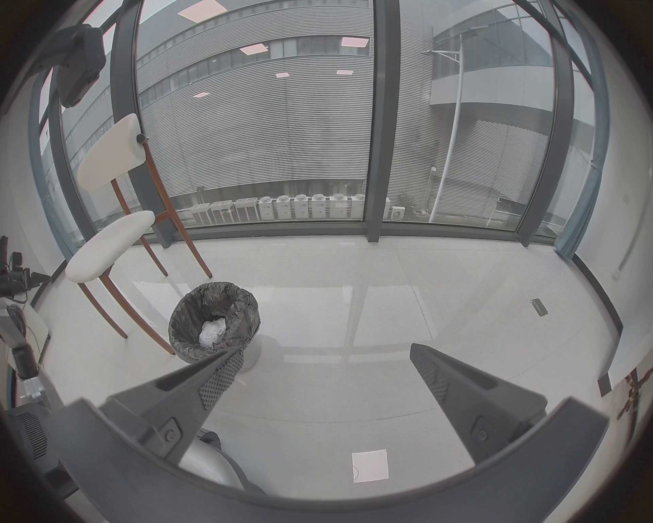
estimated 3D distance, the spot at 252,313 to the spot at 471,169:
138 cm.
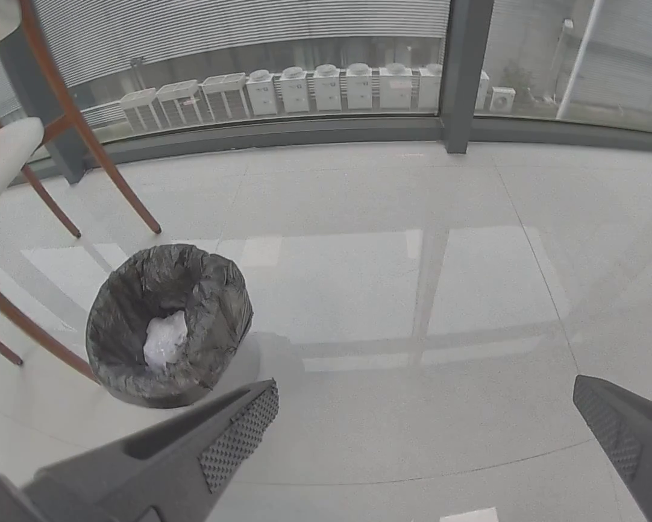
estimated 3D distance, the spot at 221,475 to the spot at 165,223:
95 cm.
